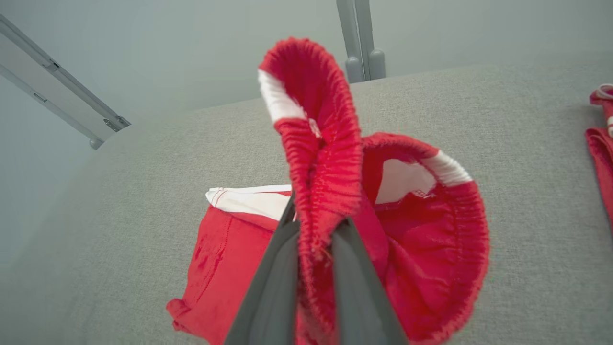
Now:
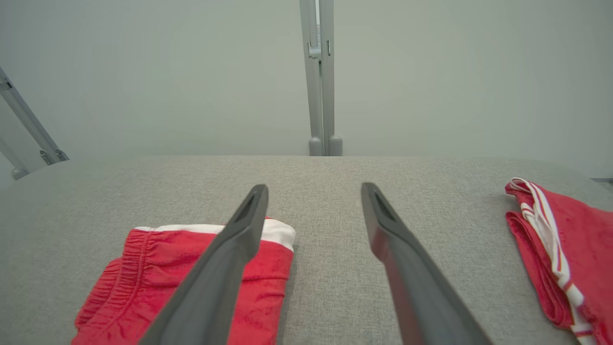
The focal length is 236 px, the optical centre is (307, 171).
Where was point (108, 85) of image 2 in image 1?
[136, 44]
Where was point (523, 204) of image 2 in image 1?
[610, 118]
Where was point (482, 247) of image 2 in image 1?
[551, 174]
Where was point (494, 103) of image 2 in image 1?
out of view
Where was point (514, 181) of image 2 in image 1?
[603, 88]
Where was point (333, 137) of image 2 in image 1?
[373, 52]
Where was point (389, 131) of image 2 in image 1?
[442, 32]
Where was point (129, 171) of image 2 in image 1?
[179, 131]
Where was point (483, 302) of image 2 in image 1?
[543, 235]
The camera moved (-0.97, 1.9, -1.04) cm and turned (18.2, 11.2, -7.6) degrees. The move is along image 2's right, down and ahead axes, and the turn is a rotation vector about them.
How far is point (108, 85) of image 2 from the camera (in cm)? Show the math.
Same point in image 1: (136, 44)
Lens distortion: too large to triangulate
Depth ≈ 66.2 cm
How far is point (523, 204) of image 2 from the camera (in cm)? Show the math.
Same point in image 1: (610, 118)
Lens distortion: too large to triangulate
Depth ≈ 23.7 cm
